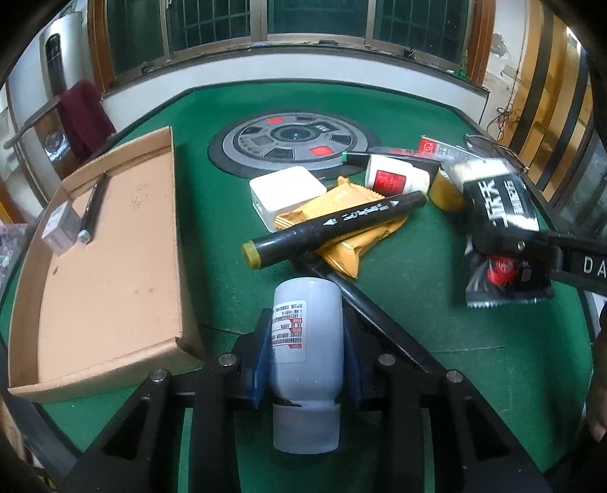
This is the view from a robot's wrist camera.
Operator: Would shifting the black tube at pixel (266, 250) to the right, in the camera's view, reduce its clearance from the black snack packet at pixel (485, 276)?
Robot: yes
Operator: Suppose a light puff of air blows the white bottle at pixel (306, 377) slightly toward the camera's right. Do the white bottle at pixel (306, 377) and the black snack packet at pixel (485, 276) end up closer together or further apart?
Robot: closer together
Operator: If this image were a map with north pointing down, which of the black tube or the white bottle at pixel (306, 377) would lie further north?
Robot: the white bottle
